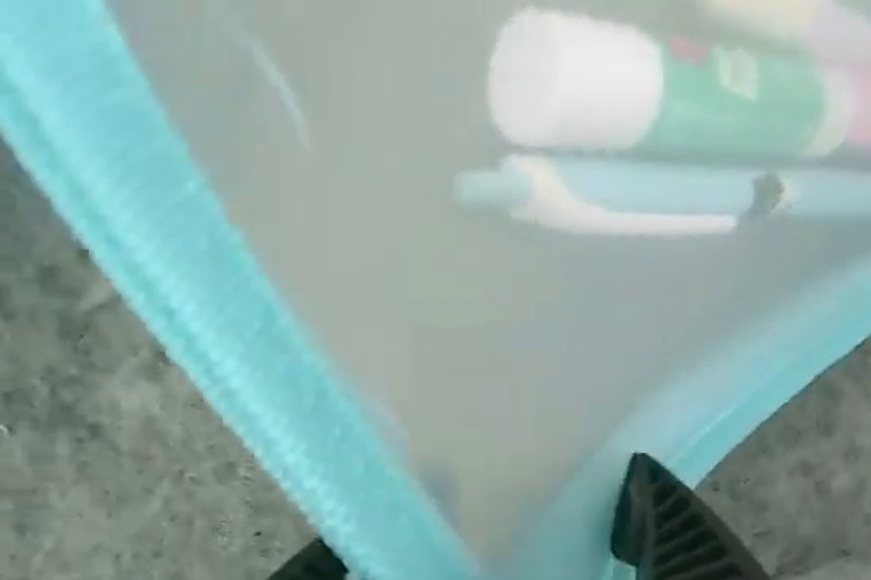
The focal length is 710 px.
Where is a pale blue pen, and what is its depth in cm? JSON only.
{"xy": [668, 189], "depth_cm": 16.8}
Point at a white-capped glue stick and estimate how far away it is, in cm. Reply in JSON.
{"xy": [636, 83], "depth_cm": 16.2}
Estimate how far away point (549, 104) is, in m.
0.160
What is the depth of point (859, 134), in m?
0.174
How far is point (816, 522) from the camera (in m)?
0.201
